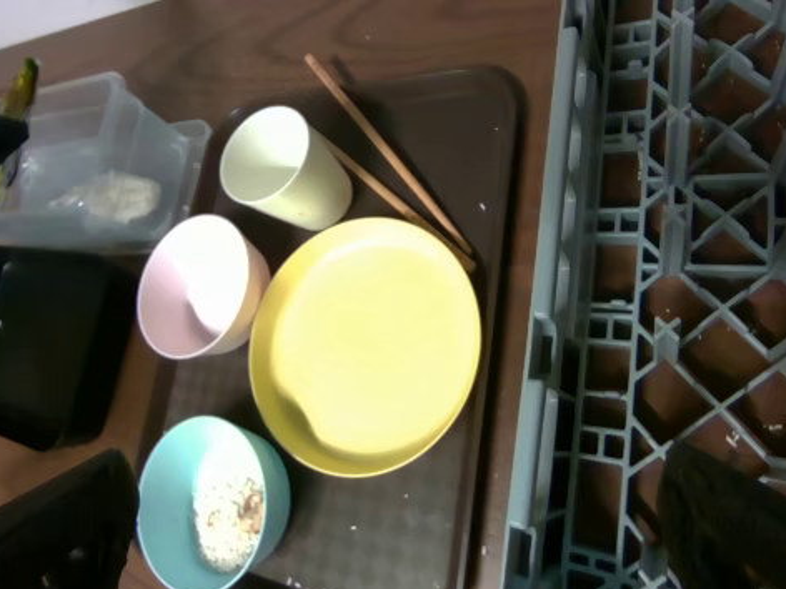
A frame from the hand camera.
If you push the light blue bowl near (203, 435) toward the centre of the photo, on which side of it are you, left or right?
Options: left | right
left
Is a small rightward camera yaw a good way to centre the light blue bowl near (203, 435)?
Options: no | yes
no
